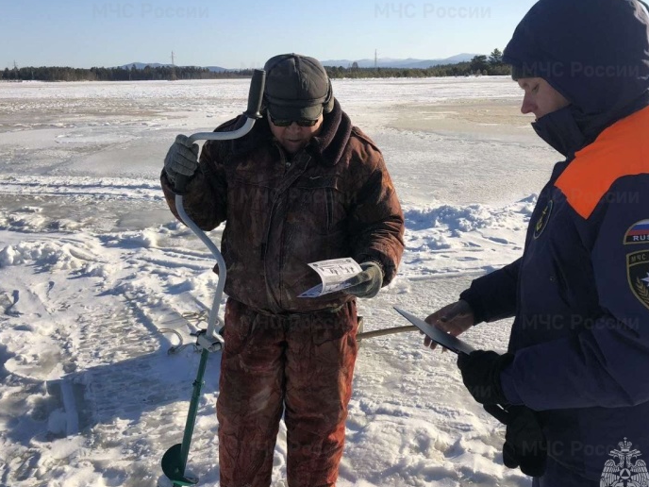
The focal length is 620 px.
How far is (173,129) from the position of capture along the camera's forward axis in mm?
14508

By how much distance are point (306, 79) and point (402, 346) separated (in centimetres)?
224

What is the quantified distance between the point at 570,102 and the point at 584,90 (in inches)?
2.4

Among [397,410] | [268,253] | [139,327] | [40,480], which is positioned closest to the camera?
[268,253]

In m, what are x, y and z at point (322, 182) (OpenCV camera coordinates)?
(-0.01, -0.22, 2.25)

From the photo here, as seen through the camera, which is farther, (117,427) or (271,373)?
(117,427)

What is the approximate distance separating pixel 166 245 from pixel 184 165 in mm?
3900

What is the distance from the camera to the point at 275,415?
245 cm

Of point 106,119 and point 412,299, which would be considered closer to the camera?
point 412,299

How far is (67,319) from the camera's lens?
14.1 ft

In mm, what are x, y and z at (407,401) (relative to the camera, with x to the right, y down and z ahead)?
(440, 843, 3299)

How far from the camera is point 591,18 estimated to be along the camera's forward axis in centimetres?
140

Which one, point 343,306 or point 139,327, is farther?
point 139,327

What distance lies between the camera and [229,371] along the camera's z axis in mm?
2403

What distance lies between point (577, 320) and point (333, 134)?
44.8 inches

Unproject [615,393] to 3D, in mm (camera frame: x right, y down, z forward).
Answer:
(622, 320, 1325)

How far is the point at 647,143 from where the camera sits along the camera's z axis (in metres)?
1.32

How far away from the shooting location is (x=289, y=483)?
254 cm

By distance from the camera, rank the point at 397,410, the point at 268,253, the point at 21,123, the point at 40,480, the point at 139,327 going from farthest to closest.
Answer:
the point at 21,123
the point at 139,327
the point at 397,410
the point at 40,480
the point at 268,253

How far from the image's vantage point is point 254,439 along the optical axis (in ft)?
7.93

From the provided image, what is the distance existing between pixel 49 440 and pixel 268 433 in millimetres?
1250

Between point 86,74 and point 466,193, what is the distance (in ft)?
159

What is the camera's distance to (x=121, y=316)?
14.3 feet
